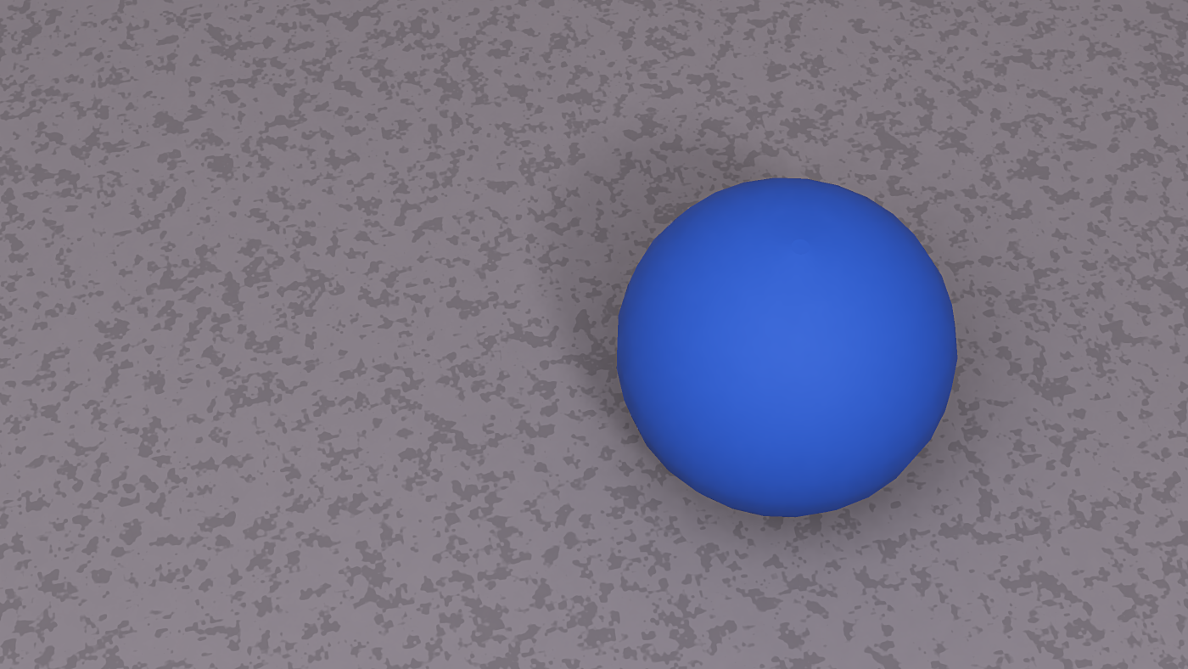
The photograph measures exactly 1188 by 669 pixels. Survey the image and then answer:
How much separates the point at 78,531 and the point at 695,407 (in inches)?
4.44

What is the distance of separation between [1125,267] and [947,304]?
0.07 metres

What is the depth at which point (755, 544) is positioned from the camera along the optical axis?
35.2cm

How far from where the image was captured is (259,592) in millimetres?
346

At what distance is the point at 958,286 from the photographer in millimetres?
382

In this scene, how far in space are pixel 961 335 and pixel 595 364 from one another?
68 mm

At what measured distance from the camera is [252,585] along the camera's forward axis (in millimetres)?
347

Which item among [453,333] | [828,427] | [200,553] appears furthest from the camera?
[453,333]

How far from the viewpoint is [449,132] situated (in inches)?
15.84

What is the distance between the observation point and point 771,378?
31.3cm

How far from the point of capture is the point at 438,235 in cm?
38.8

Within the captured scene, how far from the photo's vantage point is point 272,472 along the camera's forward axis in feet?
1.18

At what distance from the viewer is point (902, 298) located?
0.32 metres

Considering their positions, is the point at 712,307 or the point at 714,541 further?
the point at 714,541

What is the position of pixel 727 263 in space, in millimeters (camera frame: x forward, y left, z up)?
(318, -21, 11)

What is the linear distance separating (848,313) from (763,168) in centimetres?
8.9

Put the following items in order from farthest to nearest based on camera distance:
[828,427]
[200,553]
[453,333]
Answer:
[453,333] > [200,553] > [828,427]

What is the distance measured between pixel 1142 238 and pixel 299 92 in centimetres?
16.8

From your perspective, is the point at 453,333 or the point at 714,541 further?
the point at 453,333

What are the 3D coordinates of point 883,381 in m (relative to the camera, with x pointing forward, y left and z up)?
(0.316, -0.045, -0.007)

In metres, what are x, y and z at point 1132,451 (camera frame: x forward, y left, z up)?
(0.362, -0.096, -0.021)

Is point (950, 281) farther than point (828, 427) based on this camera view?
Yes

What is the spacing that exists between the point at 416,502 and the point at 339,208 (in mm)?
67
